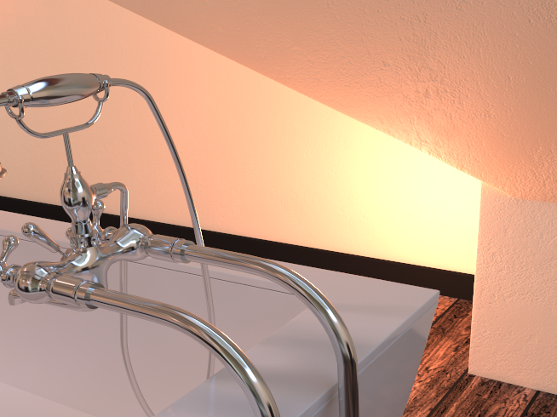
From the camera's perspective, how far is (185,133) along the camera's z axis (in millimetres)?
3217

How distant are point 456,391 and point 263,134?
1.32m

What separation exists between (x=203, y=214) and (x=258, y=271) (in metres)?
2.47

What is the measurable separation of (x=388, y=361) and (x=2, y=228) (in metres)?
0.90

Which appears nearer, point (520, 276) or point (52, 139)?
point (520, 276)

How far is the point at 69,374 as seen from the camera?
1549 mm

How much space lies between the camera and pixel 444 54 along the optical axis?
5.35 ft

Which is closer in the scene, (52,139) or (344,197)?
(344,197)

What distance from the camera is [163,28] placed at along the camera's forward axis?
123 inches

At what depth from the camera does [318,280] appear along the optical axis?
1195 millimetres

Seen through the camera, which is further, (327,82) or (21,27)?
(21,27)

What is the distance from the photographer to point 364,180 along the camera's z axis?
281 cm

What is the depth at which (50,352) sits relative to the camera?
1.57 metres

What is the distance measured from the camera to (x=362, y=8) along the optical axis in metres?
1.62

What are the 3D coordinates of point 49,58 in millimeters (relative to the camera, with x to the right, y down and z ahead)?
(-1055, -690, 3528)

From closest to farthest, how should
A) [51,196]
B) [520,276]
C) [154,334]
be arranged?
[154,334]
[520,276]
[51,196]

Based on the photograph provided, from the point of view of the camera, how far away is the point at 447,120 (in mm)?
1802

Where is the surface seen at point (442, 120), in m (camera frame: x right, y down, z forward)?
(0.39, -0.21, 1.81)

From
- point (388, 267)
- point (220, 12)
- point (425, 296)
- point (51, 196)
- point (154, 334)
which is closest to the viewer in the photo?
point (425, 296)

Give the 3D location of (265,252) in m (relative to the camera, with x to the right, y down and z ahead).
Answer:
(-0.06, 0.18, 3.15)

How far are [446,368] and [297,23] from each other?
1120 mm

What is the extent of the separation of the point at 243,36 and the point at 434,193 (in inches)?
43.3

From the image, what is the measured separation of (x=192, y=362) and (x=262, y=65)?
0.86 m
